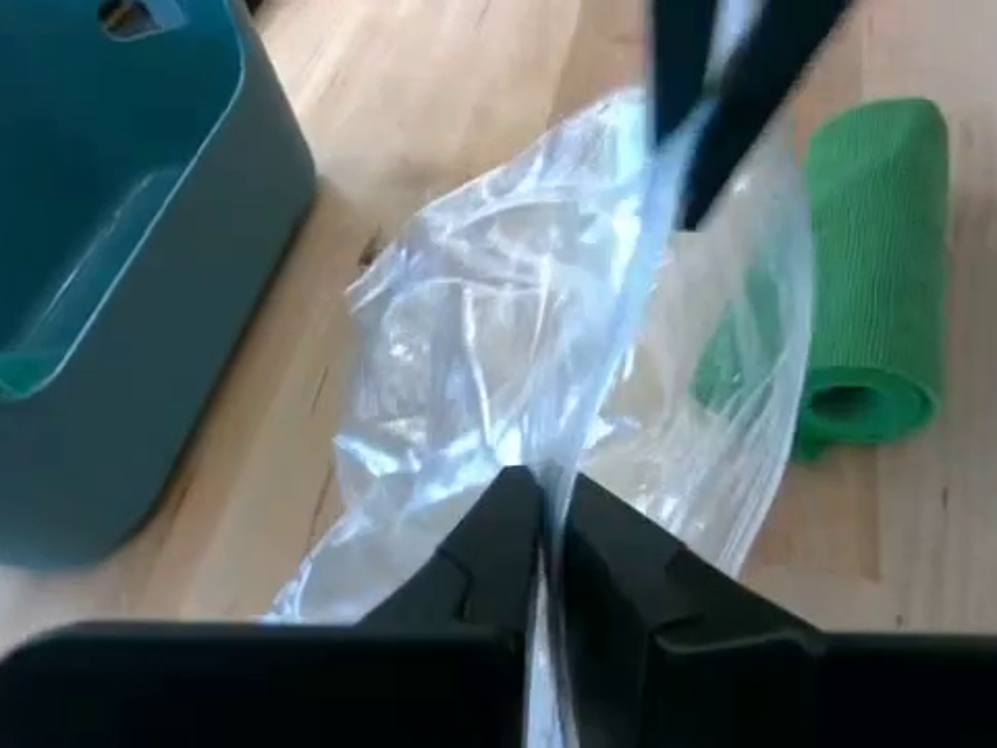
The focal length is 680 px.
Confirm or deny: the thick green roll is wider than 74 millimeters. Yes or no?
no
